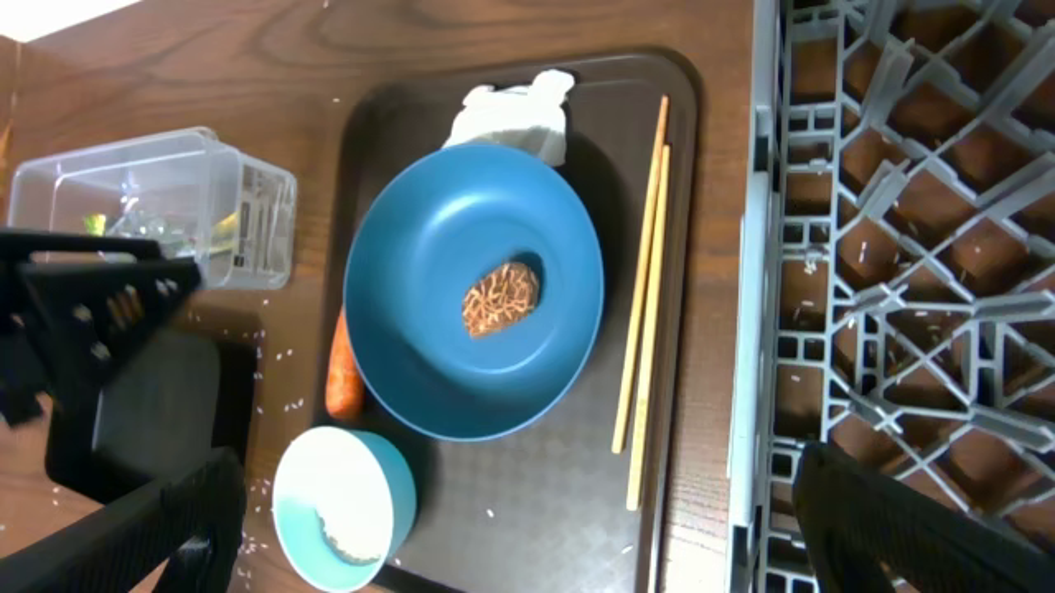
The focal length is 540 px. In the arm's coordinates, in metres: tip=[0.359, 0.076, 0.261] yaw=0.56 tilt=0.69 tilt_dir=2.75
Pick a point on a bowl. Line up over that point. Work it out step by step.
Bowl: at (478, 211)
Going straight down, the gripper lands at: (707, 394)
Error right in the picture ≈ -0.162 m
Error up in the picture ≈ 0.132 m
Picture right, in the arm's axes = (cos(yaw), sin(yaw)) = (cos(0.56), sin(0.56)) = (0.847, 0.531)
Picture up, in the arm's axes = (-sin(yaw), cos(yaw)) = (-0.531, 0.847)
Move = error right * picture right + error up * picture up = -0.162 * (0.847, 0.531) + 0.132 * (-0.531, 0.847) = (-0.207, 0.026) m
New position = tip + move = (0.359, 0.076) + (-0.207, 0.026) = (0.152, 0.102) m
Distance to move = sqrt((-0.207)^2 + 0.026^2) = 0.209 m
Lined up already (within 0.02 m)? 0.209 >= 0.02, so no
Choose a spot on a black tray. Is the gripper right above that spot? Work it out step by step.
Black tray: at (562, 541)
Going straight down, the gripper lands at: (707, 394)
Error right in the picture ≈ -0.097 m
Error up in the picture ≈ -0.103 m
Picture right, in the arm's axes = (cos(yaw), sin(yaw)) = (cos(0.56), sin(0.56)) = (0.847, 0.531)
Picture up, in the arm's axes = (-sin(yaw), cos(yaw)) = (-0.531, 0.847)
Move = error right * picture right + error up * picture up = -0.097 * (0.847, 0.531) + (-0.103) * (-0.531, 0.847) = (-0.027, -0.139) m
New position = tip + move = (0.359, 0.076) + (-0.027, -0.139) = (0.332, -0.063) m
Distance to move = sqrt((-0.027)^2 + (-0.139)^2) = 0.142 m
Lined up (within 0.02 m)? 0.142 >= 0.02, so no
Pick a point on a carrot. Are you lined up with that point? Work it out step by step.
Carrot: at (346, 387)
Going straight down, the gripper lands at: (707, 394)
Error right in the picture ≈ -0.274 m
Error up in the picture ≈ -0.004 m
Picture right, in the arm's axes = (cos(yaw), sin(yaw)) = (cos(0.56), sin(0.56)) = (0.847, 0.531)
Picture up, in the arm's axes = (-sin(yaw), cos(yaw)) = (-0.531, 0.847)
Move = error right * picture right + error up * picture up = -0.274 * (0.847, 0.531) + (-0.004) * (-0.531, 0.847) = (-0.230, -0.149) m
New position = tip + move = (0.359, 0.076) + (-0.230, -0.149) = (0.129, -0.073) m
Distance to move = sqrt((-0.230)^2 + (-0.149)^2) = 0.274 m
Lined up (within 0.02 m)? 0.274 >= 0.02, so no
